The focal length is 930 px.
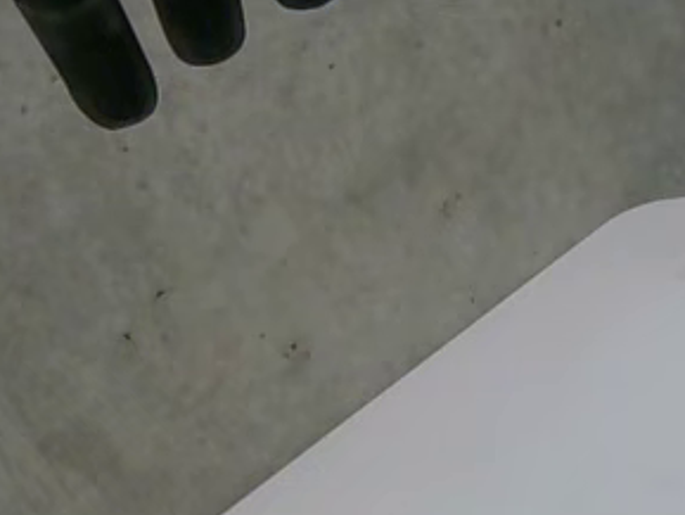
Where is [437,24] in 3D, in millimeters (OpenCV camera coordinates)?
(88, -212, 865)

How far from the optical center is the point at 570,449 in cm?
55.6

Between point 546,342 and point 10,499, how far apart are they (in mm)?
404

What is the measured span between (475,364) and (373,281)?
116 mm

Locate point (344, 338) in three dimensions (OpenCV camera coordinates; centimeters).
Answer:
(0.3, 6.8, 79.0)

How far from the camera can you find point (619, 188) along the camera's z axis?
0.998m

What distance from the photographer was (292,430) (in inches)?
29.80

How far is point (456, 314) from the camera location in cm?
85.7

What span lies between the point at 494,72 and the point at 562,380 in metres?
0.365

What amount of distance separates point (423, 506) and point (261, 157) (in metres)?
0.316

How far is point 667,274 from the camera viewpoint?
75.3 centimetres

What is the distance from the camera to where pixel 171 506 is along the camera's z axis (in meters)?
0.697

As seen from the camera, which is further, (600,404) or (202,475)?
(202,475)

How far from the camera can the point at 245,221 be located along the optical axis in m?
0.746

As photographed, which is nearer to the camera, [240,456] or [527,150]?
[240,456]

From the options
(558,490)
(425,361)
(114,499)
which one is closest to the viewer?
(558,490)

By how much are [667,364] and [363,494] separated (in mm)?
225

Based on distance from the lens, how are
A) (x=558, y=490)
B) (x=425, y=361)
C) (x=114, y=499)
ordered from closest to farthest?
(x=558, y=490), (x=114, y=499), (x=425, y=361)

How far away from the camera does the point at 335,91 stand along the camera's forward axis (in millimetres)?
800

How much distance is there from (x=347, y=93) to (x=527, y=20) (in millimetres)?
240

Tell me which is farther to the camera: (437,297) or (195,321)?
(437,297)

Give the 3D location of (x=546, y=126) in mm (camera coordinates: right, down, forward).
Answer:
(207, -132, 938)

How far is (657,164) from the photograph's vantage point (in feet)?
3.407
